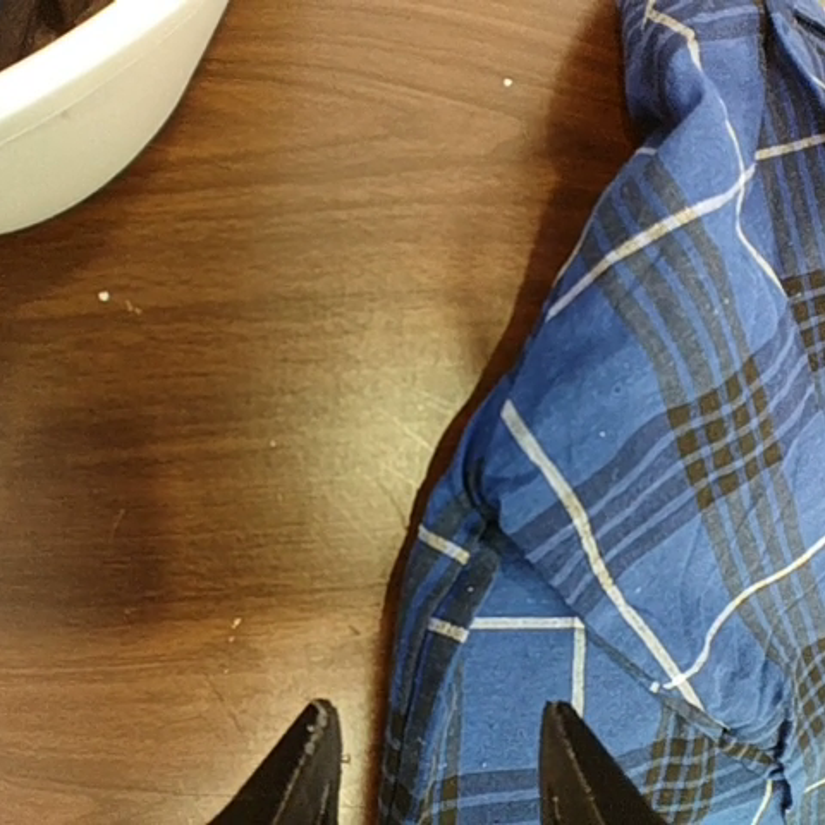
the cloth near [696, 528] L/R of the gripper: right
approach-axis distance from the fingertips to the cloth near [696, 528]: 7 cm
